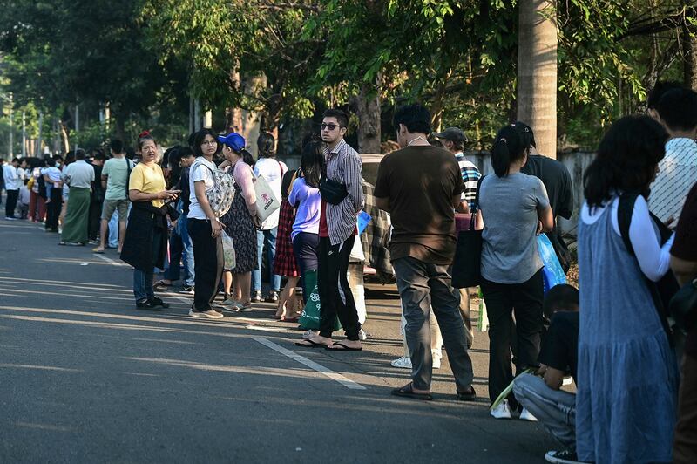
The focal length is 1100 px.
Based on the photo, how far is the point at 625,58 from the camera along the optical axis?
15.8 metres

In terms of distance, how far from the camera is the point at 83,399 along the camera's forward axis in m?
7.13

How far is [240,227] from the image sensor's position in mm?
11977

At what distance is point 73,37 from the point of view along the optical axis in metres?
36.0

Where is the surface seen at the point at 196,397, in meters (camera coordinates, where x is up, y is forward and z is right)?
(-1.10, 7.30, -1.01)

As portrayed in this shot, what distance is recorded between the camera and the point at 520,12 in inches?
482

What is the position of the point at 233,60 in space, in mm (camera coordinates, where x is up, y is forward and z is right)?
(3805, 24375, -2566)

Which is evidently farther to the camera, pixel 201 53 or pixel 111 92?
pixel 111 92

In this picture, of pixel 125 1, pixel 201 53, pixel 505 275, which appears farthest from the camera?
pixel 125 1

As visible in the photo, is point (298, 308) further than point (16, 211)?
No

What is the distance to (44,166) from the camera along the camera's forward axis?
91.5ft

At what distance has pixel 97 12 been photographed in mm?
35812

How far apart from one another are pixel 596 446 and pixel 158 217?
26.5ft

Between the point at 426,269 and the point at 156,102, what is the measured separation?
33016mm

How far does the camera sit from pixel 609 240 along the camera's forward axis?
16.1 ft

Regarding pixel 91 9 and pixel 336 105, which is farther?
pixel 91 9

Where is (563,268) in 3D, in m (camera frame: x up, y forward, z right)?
(-0.26, 7.97, 1.56)

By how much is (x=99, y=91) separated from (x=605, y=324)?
34.1 m

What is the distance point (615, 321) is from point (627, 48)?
13.3 metres

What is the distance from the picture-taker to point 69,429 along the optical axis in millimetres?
6312

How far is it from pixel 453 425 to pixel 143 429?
1.88m

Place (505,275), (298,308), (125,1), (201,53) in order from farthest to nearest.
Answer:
1. (125,1)
2. (201,53)
3. (298,308)
4. (505,275)

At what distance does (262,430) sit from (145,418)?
2.50 feet
